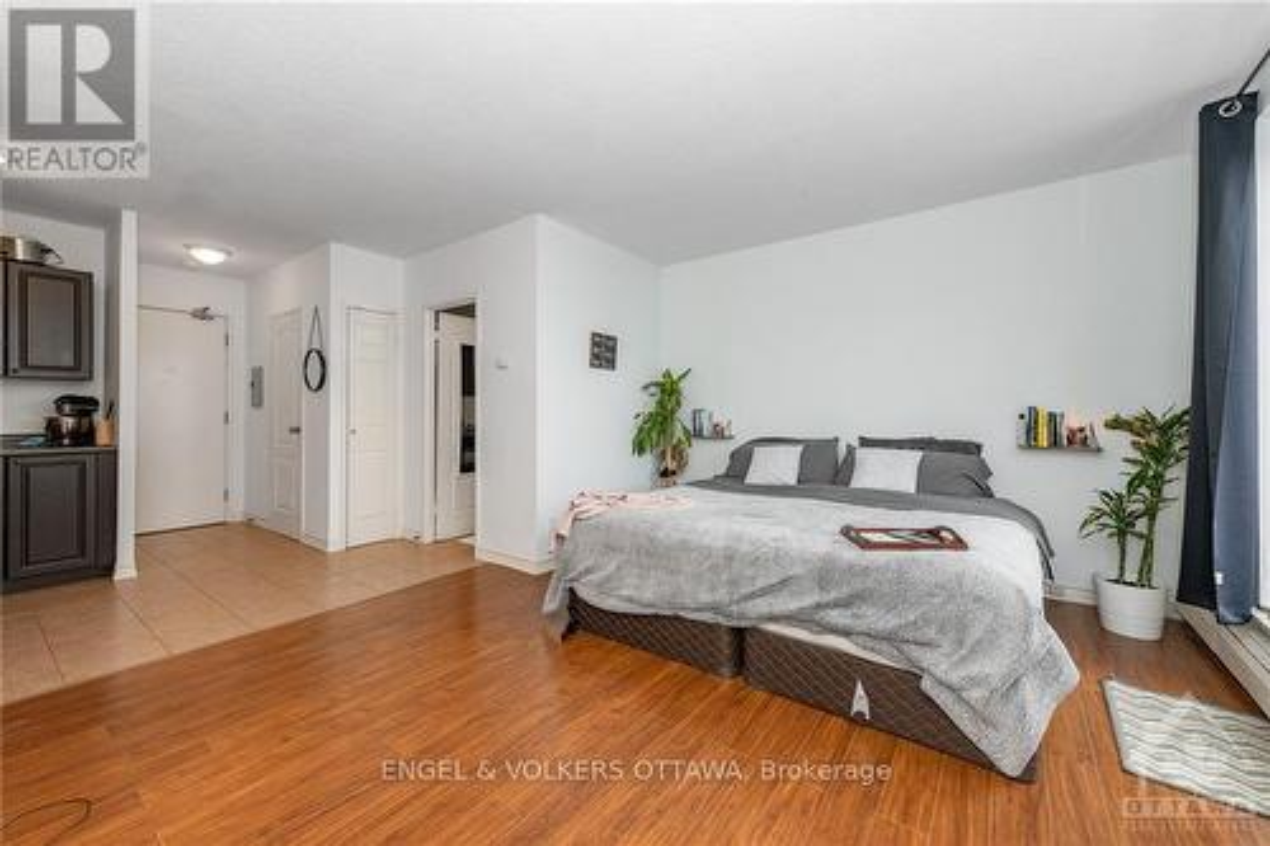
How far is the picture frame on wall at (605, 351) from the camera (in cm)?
434.4
